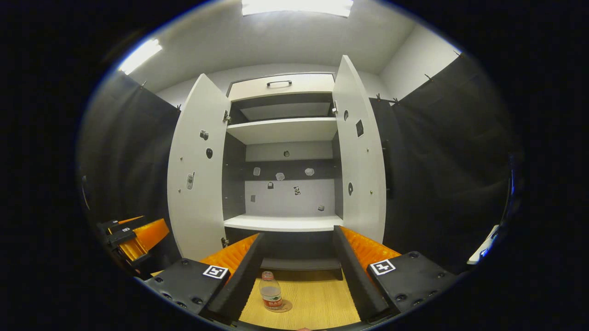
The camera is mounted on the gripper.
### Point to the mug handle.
not in this picture

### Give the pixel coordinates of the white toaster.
not in frame

